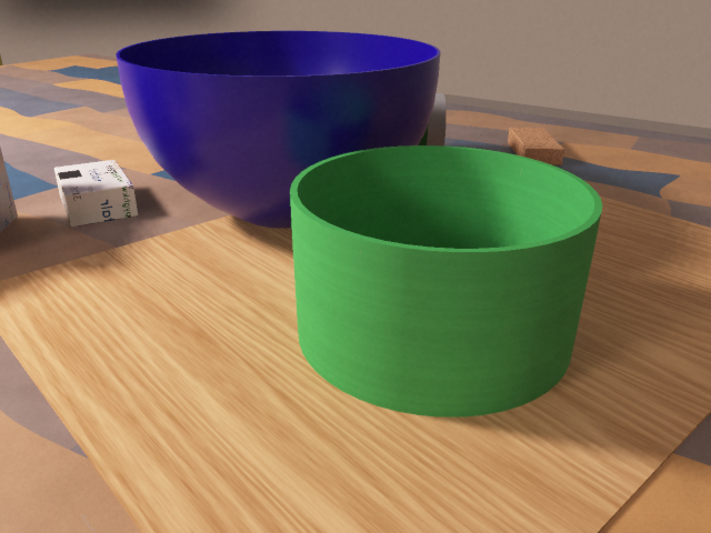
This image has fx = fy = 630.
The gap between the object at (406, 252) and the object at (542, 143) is 0.222 m.
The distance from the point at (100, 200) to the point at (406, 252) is 0.277 m.
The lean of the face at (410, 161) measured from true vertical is 0 deg.
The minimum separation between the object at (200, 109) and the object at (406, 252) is 0.016 m.
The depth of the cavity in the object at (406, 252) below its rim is 0.068 m.
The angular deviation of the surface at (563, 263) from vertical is 0 deg.
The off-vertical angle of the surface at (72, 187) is 90 deg.
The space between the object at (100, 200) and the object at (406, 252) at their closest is 0.172 m.
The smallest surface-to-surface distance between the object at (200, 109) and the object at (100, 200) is 0.029 m.
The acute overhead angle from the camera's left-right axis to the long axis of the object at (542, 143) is 89 deg.
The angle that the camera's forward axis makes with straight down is 63 deg.
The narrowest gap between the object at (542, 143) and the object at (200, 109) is 0.136 m.
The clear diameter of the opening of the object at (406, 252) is 0.126 m.
